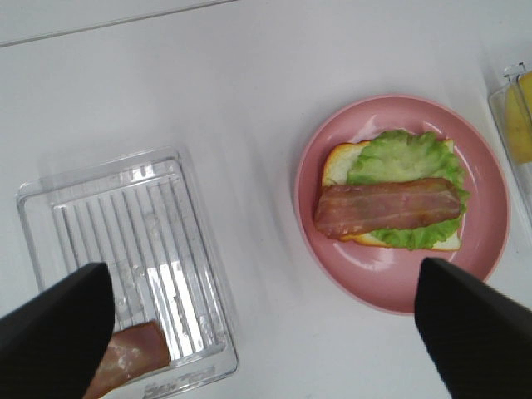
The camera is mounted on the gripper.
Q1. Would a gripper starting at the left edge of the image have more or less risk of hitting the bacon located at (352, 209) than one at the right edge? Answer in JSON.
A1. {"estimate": "less"}

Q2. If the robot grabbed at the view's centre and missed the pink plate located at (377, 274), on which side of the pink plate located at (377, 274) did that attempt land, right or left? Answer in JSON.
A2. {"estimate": "left"}

